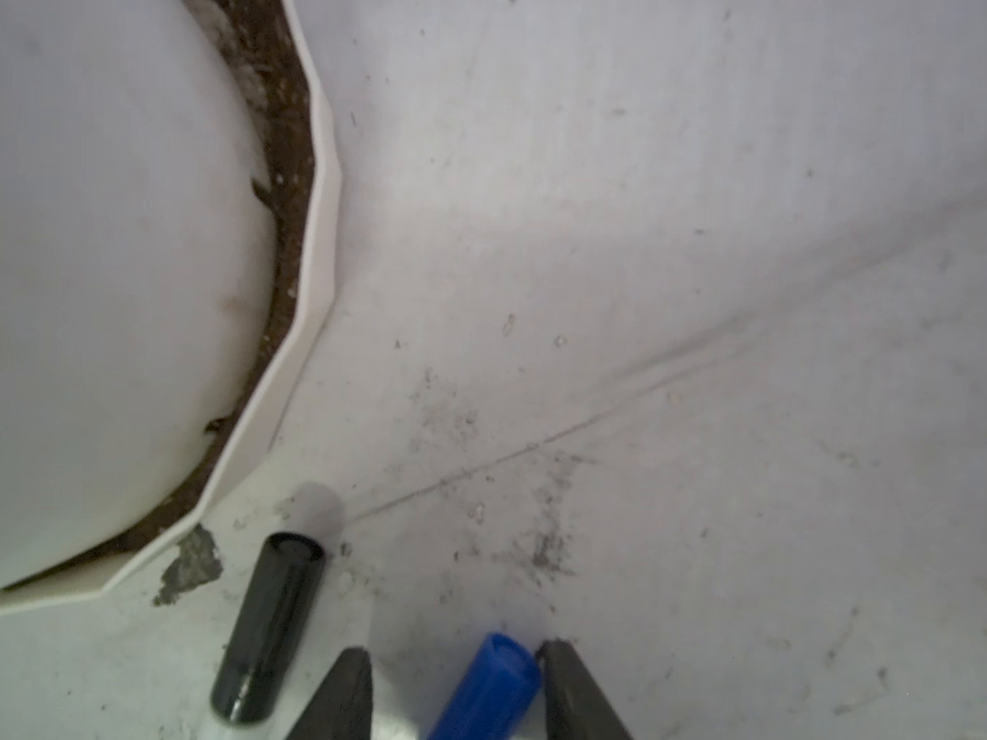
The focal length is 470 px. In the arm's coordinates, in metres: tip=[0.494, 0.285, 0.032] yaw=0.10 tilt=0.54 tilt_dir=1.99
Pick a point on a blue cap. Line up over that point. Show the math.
Blue cap: pixel (470, 734)
Spot straight below the gripper: (451, 654)
Offset right in the picture ≈ 0.005 m
Offset up in the picture ≈ -0.011 m
Picture right, in the arm's axes = (cos(yaw), sin(yaw)) = (cos(0.10), sin(0.10)) = (0.995, 0.100)
Picture up, in the arm's axes = (-sin(yaw), cos(yaw)) = (-0.100, 0.995)
Move = offset right * picture right + offset up * picture up = 0.005 * (0.995, 0.100) + (-0.011) * (-0.100, 0.995) = (0.006, -0.010) m
New position = tip + move = (0.494, 0.285) + (0.006, -0.010) = (0.500, 0.275) m
Length of the move = sqrt(0.006^2 + (-0.010)^2) = 0.012 m
Lined up already (within 0.02 m)? 0.012 < 0.02, so yes
